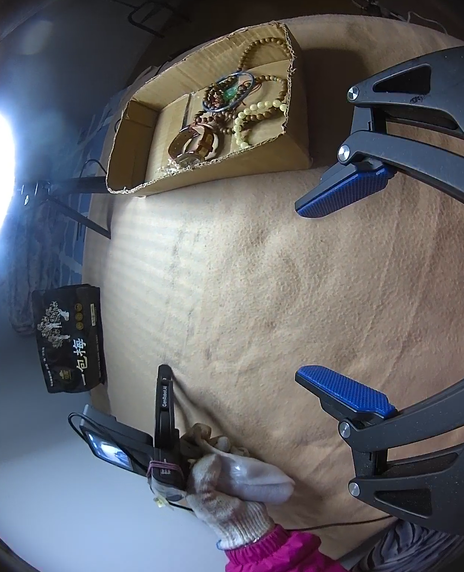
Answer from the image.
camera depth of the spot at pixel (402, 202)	13.0 cm
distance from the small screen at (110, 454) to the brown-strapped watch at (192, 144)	36.7 cm
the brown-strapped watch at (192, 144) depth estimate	24.2 cm
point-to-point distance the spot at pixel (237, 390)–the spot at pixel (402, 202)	24.0 cm
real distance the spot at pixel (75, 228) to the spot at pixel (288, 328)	67.9 cm
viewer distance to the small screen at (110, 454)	16.5 cm
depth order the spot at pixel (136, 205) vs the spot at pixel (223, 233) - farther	the spot at pixel (136, 205)
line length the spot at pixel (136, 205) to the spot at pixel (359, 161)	33.6 cm
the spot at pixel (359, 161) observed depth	6.7 cm
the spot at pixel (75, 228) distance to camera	56.5 cm
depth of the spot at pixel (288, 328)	19.4 cm
